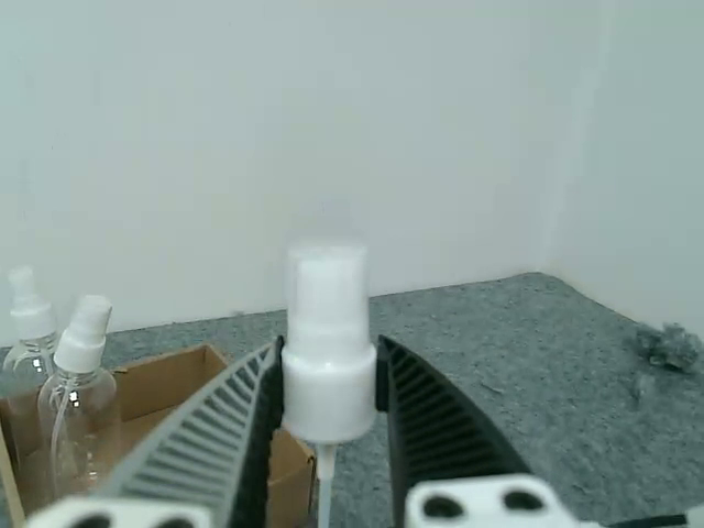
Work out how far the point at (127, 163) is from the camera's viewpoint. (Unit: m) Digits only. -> 0.498
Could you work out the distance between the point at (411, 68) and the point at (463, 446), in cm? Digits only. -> 54.0
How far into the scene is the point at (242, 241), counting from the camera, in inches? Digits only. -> 23.1
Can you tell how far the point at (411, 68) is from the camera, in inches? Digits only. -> 22.1
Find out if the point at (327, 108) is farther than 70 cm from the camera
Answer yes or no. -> no
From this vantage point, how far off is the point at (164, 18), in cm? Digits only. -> 44.3
